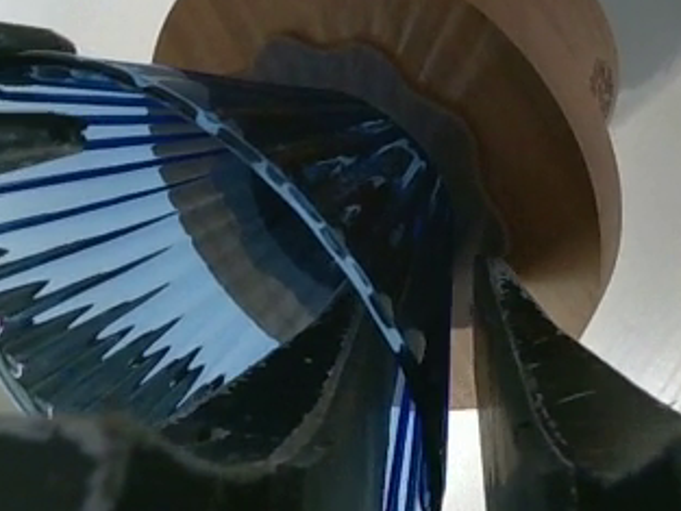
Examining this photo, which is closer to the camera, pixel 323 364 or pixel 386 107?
pixel 323 364

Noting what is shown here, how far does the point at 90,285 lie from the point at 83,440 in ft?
0.455

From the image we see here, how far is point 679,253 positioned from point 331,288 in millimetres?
168

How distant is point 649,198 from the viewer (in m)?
0.288

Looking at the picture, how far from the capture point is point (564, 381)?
88mm

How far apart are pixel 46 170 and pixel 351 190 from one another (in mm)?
62

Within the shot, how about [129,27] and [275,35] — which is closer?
[275,35]

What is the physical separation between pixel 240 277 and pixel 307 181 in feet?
0.213

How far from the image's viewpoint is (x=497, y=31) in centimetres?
12.9

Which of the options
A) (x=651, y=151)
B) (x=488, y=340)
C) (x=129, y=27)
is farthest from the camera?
(x=129, y=27)

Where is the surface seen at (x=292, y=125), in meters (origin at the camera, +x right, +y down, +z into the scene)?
(-0.007, -0.020, 0.131)

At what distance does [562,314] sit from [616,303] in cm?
18.2

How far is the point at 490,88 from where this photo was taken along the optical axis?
0.443ft

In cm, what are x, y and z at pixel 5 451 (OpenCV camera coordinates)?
(-1.3, 0.8, 3.7)

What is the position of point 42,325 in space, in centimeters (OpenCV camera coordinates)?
(-5.5, 1.2, 16.7)

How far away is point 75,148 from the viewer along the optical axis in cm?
13.2

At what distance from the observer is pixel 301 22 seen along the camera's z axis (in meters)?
0.149

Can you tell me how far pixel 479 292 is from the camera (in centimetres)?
13.0

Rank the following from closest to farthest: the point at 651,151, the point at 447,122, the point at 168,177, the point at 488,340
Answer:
the point at 488,340, the point at 447,122, the point at 168,177, the point at 651,151

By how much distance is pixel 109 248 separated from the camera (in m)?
0.170

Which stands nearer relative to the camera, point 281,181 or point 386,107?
point 281,181

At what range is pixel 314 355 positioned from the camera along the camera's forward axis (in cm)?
9.9
